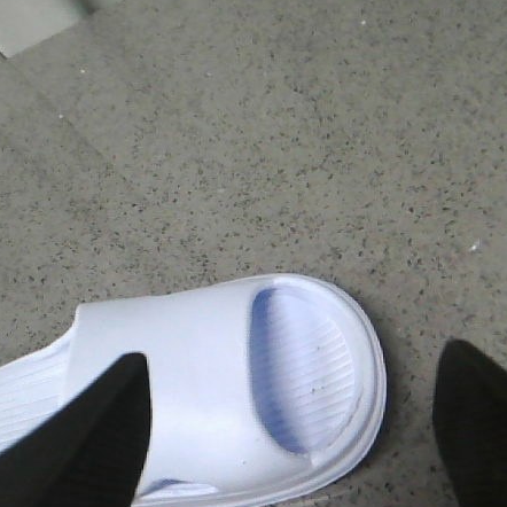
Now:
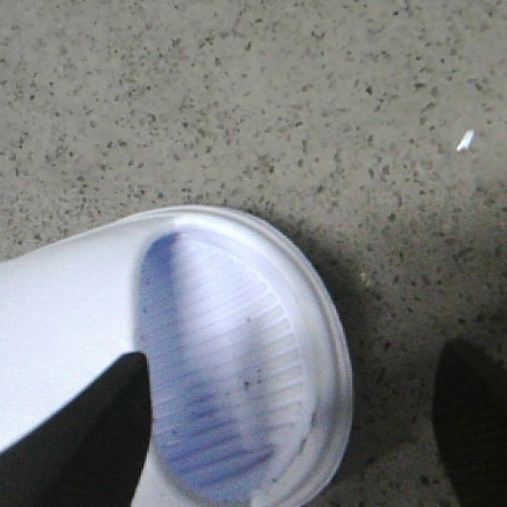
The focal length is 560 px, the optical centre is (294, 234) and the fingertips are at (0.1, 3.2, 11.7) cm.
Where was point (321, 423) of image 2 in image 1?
[363, 408]
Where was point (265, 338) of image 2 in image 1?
[329, 359]
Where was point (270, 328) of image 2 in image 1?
[333, 352]
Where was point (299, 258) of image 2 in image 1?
[358, 309]
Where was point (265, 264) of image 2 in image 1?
[334, 310]
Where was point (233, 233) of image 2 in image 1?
[314, 289]
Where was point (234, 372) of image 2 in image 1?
[305, 382]
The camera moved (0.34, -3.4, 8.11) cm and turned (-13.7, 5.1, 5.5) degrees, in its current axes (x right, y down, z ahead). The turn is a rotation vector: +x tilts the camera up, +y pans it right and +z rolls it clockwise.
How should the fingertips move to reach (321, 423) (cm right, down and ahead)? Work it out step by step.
Match in image 1: (363, 408)
Lens distortion: small
With the camera's turn undone = (363, 408) rotated by (13.7, -5.1, -5.5) degrees = (320, 264)
Parallax in y = 264 - 423 = -159 px
Pixels from centre = 264 - 234 = 30 px
Depth = (focal length · move down - pixels from centre · move ahead) / parallax = (560 · (-3.4) - 30 · 8.11) / (-159) = (-1904 - 243.3) / (-159) = -2147.3 / (-159) = 13.5 cm
Right of the camera = (x - centre x) · depth / focal length = (321 - 294) · 13.5 / 560 = 0.7 cm
Down from the camera = (y - centre y) · depth / focal length = (423 - 234) · 13.5 / 560 = 4.6 cm
Offset = (right, down, depth) - fingertips = (0.7, 4.6, 13.5) - (0.1, 3.2, 11.7) = (0.6, 1.4, 1.8) cm
Between the fingers? no
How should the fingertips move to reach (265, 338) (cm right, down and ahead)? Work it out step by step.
Match in image 1: (329, 359)
Lens distortion: small
With the camera's turn undone = (329, 359) rotated by (13.7, -5.1, -5.5) degrees = (284, 222)
Parallax in y = 222 - 338 = -116 px
Pixels from centre = 222 - 234 = -12 px
Depth = (focal length · move down - pixels from centre · move ahead) / parallax = (560 · (-3.4) - (-12) · 8.11) / (-116) = (-1904 - (-97.32)) / (-116) = -1806.68 / (-116) = 15.6 cm
Right of the camera = (x - centre x) · depth / focal length = (265 - 294) · 15.6 / 560 = -0.8 cm
Down from the camera = (y - centre y) · depth / focal length = (338 - 234) · 15.6 / 560 = 2.9 cm
Offset = (right, down, depth) - fingertips = (-0.8, 2.9, 15.6) - (0.1, 3.2, 11.7) = (-0.9, -0.3, 3.9) cm
Between the fingers? no
